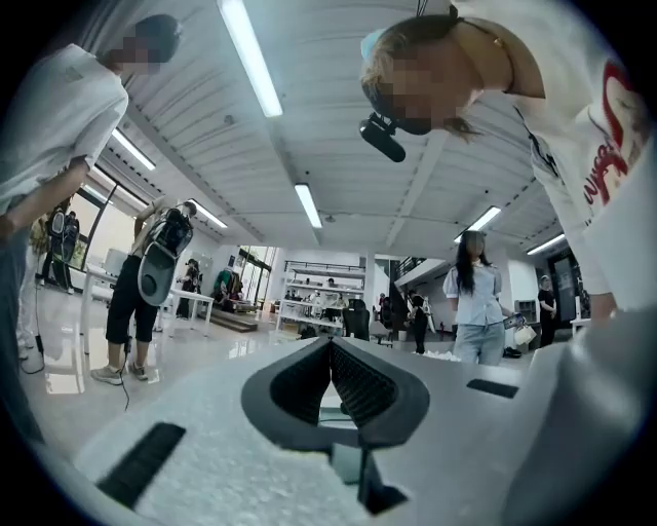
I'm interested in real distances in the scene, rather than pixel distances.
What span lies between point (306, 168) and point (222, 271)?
506.8 centimetres

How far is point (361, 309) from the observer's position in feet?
7.34

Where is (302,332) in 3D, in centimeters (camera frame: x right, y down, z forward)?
(-63.7, 167.8, 351.4)

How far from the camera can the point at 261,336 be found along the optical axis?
11.221 ft

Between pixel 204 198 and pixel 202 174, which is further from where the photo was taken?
pixel 204 198

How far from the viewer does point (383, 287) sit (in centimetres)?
568.7

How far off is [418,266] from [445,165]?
13.368 ft

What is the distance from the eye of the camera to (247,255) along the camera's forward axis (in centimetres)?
554.7

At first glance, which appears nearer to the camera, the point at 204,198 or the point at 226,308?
the point at 204,198

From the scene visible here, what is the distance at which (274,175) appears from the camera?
7.793 ft

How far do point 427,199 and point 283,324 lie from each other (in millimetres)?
4201

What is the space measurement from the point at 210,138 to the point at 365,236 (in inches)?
152.34

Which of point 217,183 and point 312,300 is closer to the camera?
point 217,183

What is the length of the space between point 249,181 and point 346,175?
1.78 metres

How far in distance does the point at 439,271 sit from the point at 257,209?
248.39 inches

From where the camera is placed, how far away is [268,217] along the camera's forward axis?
3.67m

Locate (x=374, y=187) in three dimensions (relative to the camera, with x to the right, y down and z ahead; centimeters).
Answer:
(76.5, -127.2, 241.1)

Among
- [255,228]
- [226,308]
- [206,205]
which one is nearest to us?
[206,205]

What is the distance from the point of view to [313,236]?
447.2cm

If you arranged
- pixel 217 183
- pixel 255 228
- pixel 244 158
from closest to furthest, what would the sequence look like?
1. pixel 244 158
2. pixel 217 183
3. pixel 255 228

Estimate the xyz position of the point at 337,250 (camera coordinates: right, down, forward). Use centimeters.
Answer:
(24.7, -36.9, 452.2)

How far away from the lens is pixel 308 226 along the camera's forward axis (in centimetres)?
393.0

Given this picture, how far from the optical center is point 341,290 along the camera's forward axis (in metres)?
3.62
